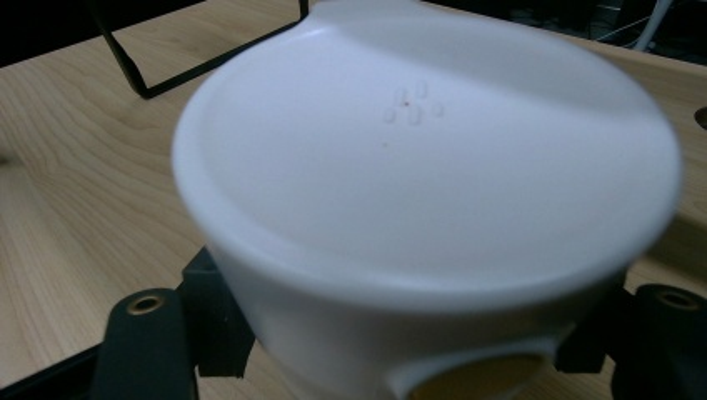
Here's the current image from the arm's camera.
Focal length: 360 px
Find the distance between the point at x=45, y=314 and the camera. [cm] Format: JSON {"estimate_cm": 17.0}
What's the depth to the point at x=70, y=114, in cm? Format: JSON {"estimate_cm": 28.1}
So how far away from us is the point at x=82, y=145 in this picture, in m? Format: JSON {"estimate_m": 0.253}
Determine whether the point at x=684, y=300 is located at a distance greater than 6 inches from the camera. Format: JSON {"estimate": false}
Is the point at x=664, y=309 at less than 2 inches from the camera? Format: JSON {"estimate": false}
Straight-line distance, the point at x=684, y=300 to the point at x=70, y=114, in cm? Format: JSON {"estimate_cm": 36.5}
